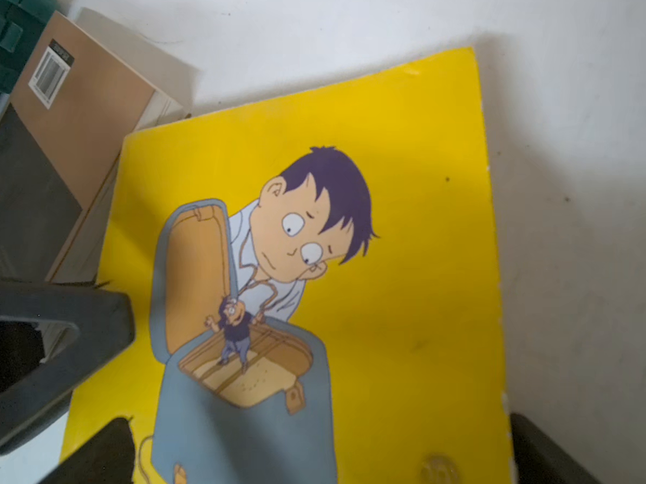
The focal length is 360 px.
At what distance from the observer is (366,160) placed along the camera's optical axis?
10.9 centimetres

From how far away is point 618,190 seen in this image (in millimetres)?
100

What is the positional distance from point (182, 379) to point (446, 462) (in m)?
0.079

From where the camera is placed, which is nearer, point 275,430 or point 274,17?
point 275,430

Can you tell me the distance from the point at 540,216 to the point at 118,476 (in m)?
0.129

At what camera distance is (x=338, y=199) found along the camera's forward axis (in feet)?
0.358

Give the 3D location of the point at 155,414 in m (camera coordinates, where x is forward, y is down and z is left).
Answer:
(0.116, 0.052, 0.054)

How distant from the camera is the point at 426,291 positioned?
9.4 centimetres

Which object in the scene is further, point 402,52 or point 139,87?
point 139,87

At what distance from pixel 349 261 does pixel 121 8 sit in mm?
221

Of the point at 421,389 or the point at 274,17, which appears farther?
the point at 274,17

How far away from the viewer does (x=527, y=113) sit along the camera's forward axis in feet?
0.364

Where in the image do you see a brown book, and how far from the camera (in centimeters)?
(83, 100), 18.2 centimeters

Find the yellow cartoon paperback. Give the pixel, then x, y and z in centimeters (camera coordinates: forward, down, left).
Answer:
(399, 229), at (10.0, -0.3, -2.1)

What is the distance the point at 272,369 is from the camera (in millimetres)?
104

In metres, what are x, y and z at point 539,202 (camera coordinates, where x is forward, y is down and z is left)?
(0.107, -0.011, -0.062)

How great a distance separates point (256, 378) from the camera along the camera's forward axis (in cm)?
10.6

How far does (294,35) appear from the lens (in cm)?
14.9
